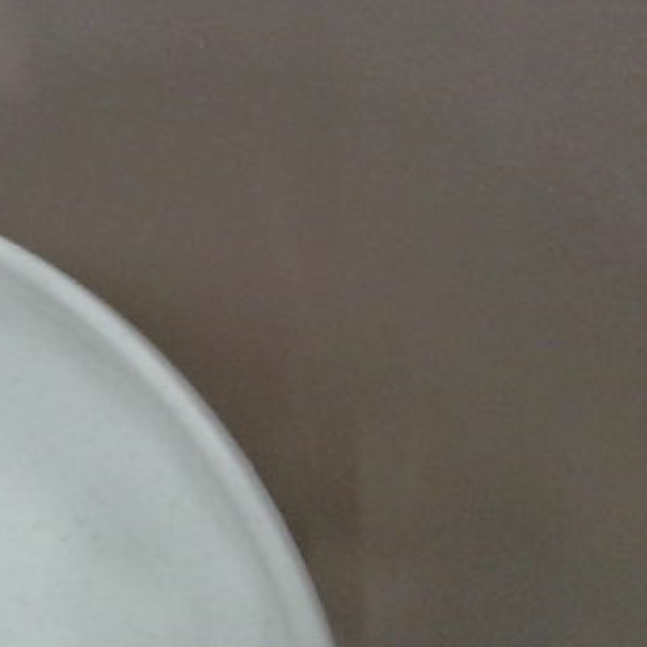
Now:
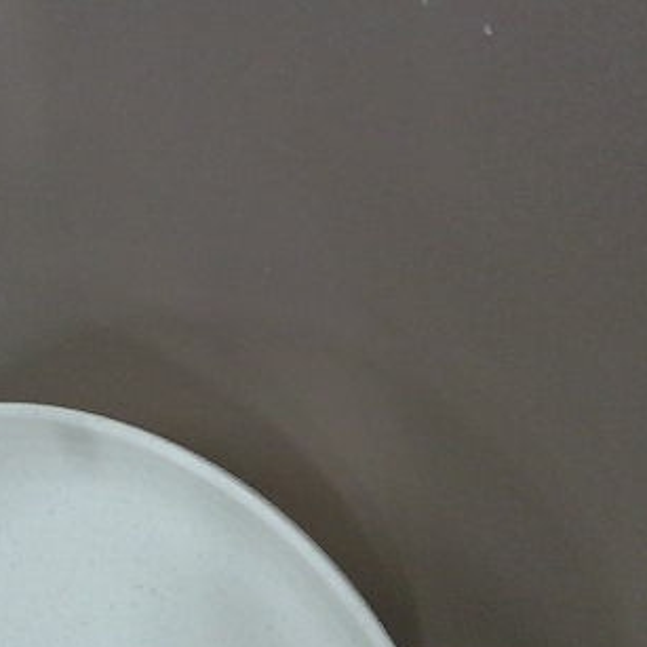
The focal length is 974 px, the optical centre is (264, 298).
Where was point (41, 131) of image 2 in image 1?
out of view
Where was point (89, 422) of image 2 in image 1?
out of view
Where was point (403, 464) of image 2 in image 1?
[355, 298]
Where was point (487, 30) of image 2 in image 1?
out of view
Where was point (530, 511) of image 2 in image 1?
[506, 358]
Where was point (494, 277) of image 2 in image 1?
[482, 60]
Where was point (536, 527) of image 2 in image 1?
[512, 379]
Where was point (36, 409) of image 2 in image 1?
out of view
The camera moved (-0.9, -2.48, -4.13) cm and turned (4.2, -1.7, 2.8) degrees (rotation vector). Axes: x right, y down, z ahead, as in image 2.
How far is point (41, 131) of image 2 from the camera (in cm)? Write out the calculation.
In image 1: out of view, so can't triangulate
Depth ~ 23.3 cm
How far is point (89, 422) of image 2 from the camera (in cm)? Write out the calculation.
In image 1: out of view, so can't triangulate
Depth ~ 21.7 cm
